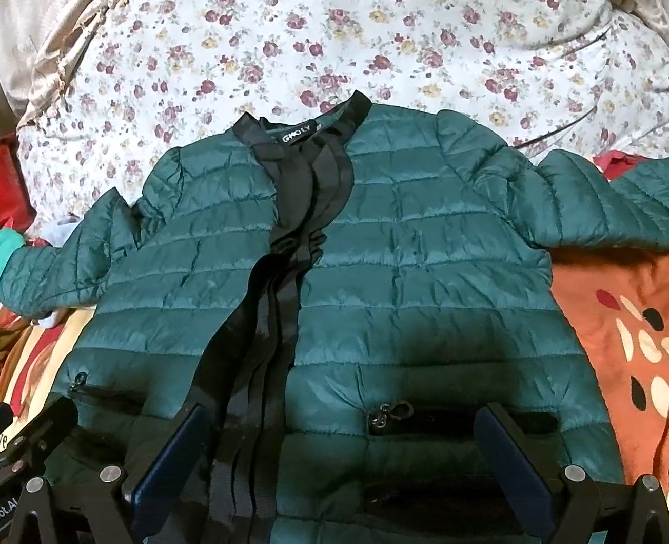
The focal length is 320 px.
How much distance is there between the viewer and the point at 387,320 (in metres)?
0.20

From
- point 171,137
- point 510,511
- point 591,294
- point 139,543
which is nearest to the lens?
point 139,543

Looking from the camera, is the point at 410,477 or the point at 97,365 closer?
the point at 410,477

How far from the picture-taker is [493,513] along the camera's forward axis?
10.1 centimetres

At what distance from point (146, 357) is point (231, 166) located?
0.25 m

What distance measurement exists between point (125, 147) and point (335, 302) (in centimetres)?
51.5

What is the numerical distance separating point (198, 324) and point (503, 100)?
0.46 meters

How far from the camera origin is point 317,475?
0.13m

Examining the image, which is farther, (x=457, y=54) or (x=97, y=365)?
(x=457, y=54)

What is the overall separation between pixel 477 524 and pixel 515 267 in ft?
0.61

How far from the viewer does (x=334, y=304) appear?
0.22 m

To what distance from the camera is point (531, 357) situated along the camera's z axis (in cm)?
16.3

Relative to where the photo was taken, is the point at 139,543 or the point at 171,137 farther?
the point at 171,137

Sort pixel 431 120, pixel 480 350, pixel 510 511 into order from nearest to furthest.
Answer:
pixel 510 511 → pixel 480 350 → pixel 431 120

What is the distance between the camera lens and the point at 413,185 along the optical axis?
29.7cm

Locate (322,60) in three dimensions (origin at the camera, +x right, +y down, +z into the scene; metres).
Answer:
(-0.017, -0.301, 0.374)

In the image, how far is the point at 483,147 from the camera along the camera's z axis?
0.30m

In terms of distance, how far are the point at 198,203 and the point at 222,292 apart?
0.16 metres

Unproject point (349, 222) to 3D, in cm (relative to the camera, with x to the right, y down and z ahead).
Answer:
(1.4, -4.5, 28.6)

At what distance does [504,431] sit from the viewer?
78mm

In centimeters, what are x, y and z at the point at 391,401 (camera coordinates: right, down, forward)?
(3.1, 6.9, 15.7)

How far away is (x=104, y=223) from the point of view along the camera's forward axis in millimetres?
327

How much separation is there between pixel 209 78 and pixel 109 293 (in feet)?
1.13
